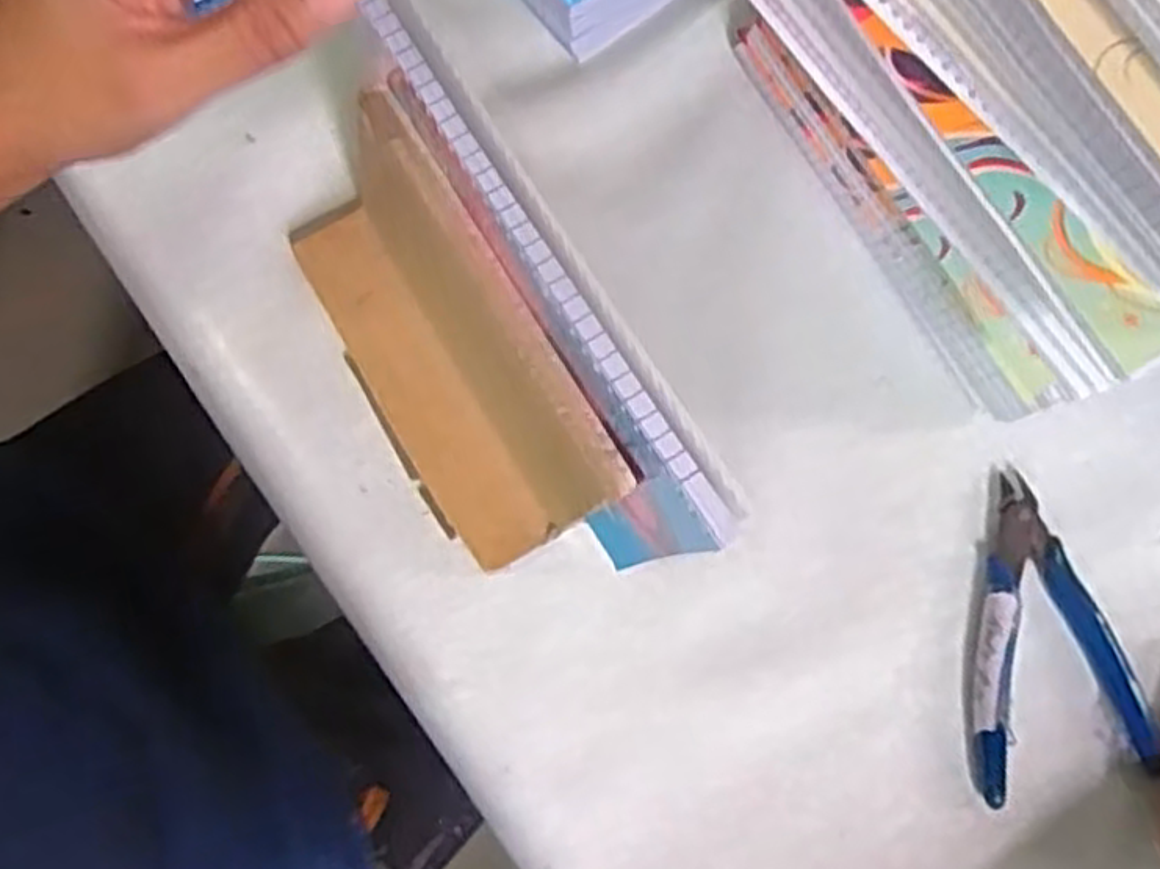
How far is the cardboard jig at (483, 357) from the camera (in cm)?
38.0
